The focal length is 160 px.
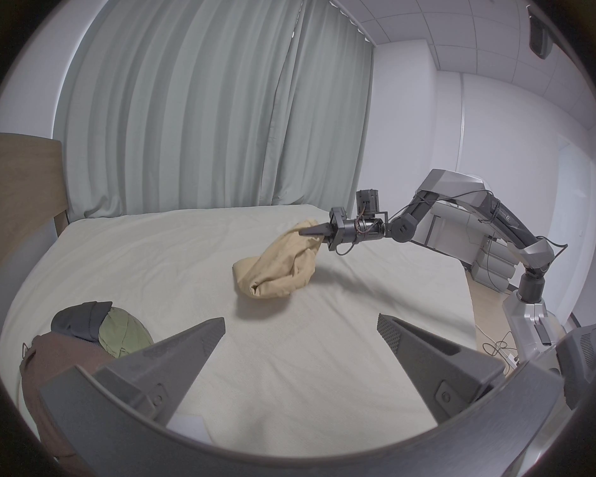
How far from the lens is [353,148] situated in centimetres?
180.6

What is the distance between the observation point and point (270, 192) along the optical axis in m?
1.36

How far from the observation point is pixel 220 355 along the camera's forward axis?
22.0cm

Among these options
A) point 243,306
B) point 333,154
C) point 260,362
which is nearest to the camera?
point 260,362

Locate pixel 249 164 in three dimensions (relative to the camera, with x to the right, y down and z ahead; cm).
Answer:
(-37.8, -57.9, 118.8)

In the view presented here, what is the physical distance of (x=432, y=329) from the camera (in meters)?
0.31

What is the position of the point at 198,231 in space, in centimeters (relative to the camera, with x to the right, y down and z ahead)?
(-43.8, -3.1, 66.0)

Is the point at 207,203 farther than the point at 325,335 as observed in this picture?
Yes

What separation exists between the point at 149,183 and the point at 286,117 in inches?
43.11

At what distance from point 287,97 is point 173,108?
83.0 centimetres

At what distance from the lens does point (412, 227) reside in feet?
1.13

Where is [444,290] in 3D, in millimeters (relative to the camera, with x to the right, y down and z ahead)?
(562, 199, 482)

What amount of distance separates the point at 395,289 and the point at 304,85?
1.63m

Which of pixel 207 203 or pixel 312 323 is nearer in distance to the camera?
pixel 312 323

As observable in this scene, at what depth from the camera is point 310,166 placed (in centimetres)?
151.9

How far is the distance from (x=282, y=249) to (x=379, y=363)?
0.29m

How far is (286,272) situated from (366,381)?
9.63 inches

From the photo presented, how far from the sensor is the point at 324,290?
16.89 inches

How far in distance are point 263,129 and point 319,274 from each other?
3.897ft

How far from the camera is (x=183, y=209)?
0.93 meters

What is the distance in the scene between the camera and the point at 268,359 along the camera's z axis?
0.23 m

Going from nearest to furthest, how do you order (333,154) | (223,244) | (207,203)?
(223,244) < (207,203) < (333,154)

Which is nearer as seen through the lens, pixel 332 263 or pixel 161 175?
pixel 332 263
